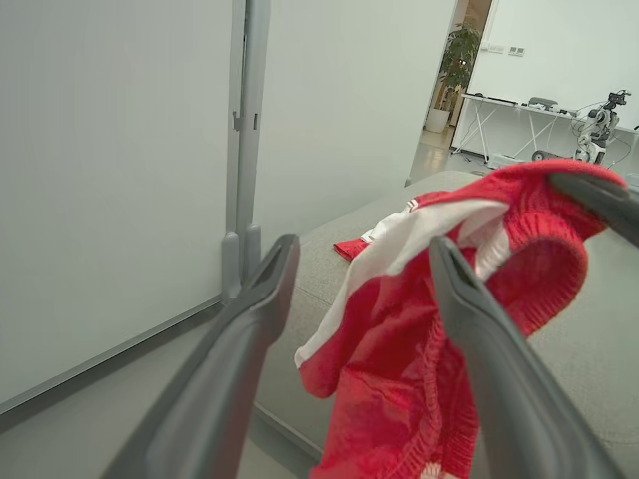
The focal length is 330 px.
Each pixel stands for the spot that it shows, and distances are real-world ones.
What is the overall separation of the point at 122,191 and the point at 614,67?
3.919m

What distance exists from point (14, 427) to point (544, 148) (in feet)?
13.346

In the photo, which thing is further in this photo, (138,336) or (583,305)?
(138,336)

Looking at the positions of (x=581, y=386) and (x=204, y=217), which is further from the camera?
(x=204, y=217)

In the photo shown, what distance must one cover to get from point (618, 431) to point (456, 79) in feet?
14.802

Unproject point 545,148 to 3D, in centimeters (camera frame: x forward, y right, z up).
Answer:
(312.1, 237.0, 95.4)

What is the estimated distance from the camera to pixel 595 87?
270.7 centimetres

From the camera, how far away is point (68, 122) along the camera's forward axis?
441 mm

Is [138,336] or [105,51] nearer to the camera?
[105,51]

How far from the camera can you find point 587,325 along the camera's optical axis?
401mm

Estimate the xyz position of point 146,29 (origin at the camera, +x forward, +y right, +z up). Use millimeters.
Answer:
(465, -244, 297)

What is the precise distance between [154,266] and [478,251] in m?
0.621

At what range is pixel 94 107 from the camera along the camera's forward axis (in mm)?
455

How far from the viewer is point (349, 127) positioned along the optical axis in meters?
0.956

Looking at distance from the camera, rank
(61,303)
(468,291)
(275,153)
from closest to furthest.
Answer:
(468,291) → (61,303) → (275,153)

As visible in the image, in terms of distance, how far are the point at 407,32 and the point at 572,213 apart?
1.124m

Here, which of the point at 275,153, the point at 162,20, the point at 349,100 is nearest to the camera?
the point at 162,20

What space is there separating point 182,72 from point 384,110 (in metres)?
0.733

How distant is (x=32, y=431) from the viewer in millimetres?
549

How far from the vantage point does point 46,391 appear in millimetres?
615

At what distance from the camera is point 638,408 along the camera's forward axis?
0.306 m

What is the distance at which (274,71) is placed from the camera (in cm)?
67.1

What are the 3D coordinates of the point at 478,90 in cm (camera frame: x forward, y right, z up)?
(348.9, 183.1, 171.4)
